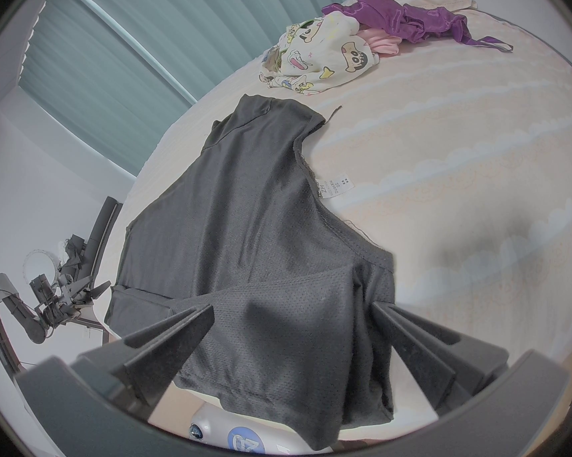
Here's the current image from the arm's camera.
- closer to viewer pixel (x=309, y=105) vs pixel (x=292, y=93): Pixel (x=309, y=105).
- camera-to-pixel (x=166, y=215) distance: 28.7 cm.
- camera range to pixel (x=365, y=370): 7.0 cm.
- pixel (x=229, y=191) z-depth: 20.5 cm.
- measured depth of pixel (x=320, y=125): 17.4 cm.
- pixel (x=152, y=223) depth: 32.1 cm.
